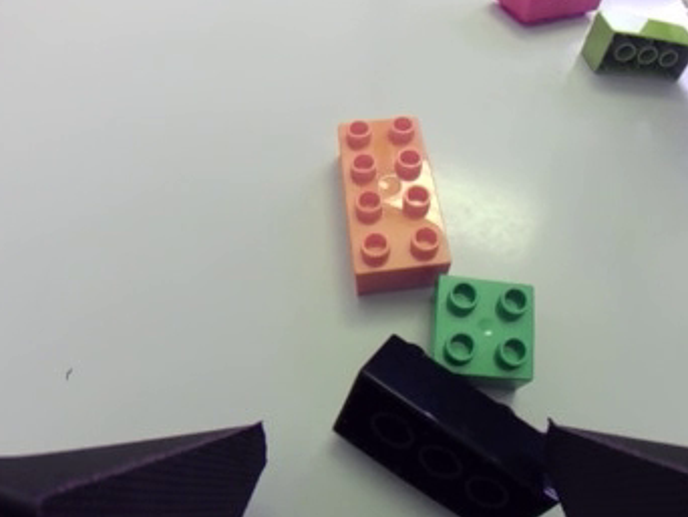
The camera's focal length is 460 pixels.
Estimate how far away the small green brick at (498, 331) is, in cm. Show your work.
Physical size ≈ 3.2 cm
Opposite edges: (433, 323), (534, 336)
Size in pixels = √((534 − 433)² + (336 − 323)²) = 102 px
Distance = focal length × physical size ÷ size in pixels = 460 × 3.2 ÷ 102 = 14.4 cm
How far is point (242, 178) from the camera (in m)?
0.173
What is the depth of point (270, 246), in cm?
16.4
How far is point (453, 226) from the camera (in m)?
0.170
